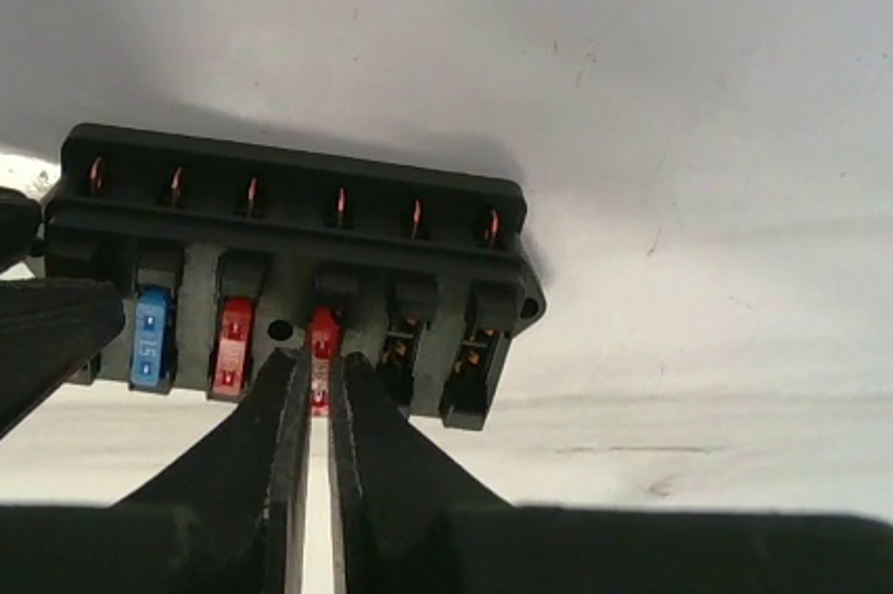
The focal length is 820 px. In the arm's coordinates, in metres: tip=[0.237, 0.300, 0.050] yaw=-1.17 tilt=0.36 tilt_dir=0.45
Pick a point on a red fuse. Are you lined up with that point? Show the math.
Red fuse: at (237, 310)
Going straight down, the gripper lands at: (306, 336)
Error right in the image: about -0.012 m
Error up in the image: about 0.008 m
Image right, in the arm's axes = (cos(yaw), sin(yaw)) = (cos(-1.17), sin(-1.17)) = (0.390, -0.921)
Image up, in the arm's axes = (-sin(yaw), cos(yaw)) = (0.921, 0.390)
Move = error right * image right + error up * image up = -0.012 * (0.390, -0.921) + 0.008 * (0.921, 0.390) = (0.003, 0.014) m
Target = tip + move = (0.237, 0.300) + (0.003, 0.014) = (0.240, 0.314) m
Distance to move = sqrt(0.003^2 + 0.014^2) = 0.014 m
Lined up (within 0.02 m)? 0.014 < 0.02, so yes
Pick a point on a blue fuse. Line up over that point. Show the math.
Blue fuse: at (153, 304)
Going straight down, the gripper lands at: (306, 336)
Error right in the image: about -0.027 m
Error up in the image: about 0.009 m
Image right, in the arm's axes = (cos(yaw), sin(yaw)) = (cos(-1.17), sin(-1.17)) = (0.390, -0.921)
Image up, in the arm's axes = (-sin(yaw), cos(yaw)) = (0.921, 0.390)
Move = error right * image right + error up * image up = -0.027 * (0.390, -0.921) + 0.009 * (0.921, 0.390) = (-0.002, 0.028) m
Target = tip + move = (0.237, 0.300) + (-0.002, 0.028) = (0.235, 0.328) m
Distance to move = sqrt((-0.002)^2 + 0.028^2) = 0.028 m
Lined up to begin with (within 0.02 m)? 0.028 >= 0.02, so no
